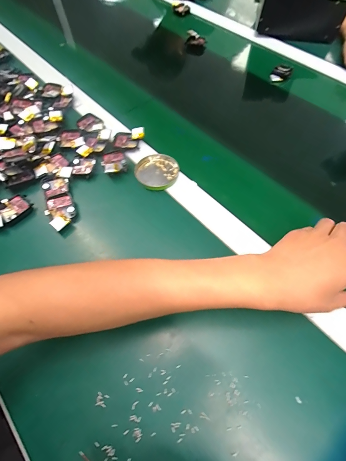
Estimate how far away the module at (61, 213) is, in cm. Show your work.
Edge pixels: (46, 200), (60, 231)
True span ≈ 4.8 cm
Span in the image = √((60 − 46)² + (231 − 200)²) = 34 px
Focal length ≈ 240 px
Depth = focal length × true span / span in the image = 240 × 4.8 / 34 = 33.9 cm
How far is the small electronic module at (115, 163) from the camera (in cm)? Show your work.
Edge pixels: (100, 162), (126, 162)
True span ≈ 4.0 cm
Span in the image = 126 − 100 = 26 px
Depth = focal length × true span / span in the image = 240 × 4.0 / 26 = 36.9 cm
